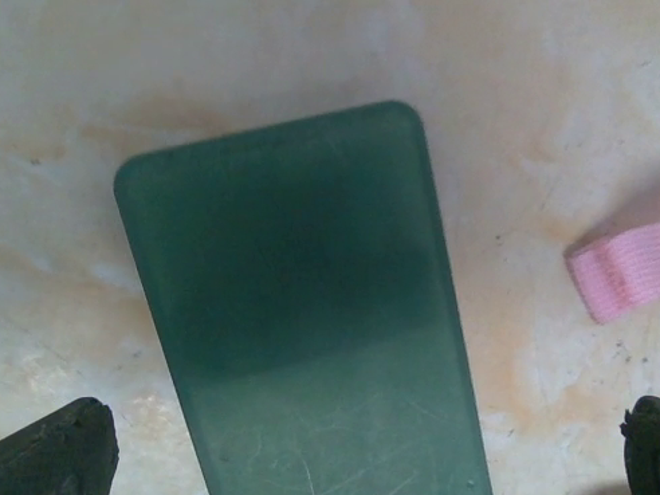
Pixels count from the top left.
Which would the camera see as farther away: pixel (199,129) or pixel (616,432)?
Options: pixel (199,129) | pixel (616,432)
pixel (616,432)
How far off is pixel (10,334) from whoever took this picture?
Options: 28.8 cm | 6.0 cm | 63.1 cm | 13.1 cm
13.1 cm
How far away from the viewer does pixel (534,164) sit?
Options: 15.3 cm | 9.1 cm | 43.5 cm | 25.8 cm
15.3 cm
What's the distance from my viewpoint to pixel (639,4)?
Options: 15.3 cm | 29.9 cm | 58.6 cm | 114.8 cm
15.3 cm
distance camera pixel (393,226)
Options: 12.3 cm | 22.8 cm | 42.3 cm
12.3 cm
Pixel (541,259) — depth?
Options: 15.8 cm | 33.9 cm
15.8 cm
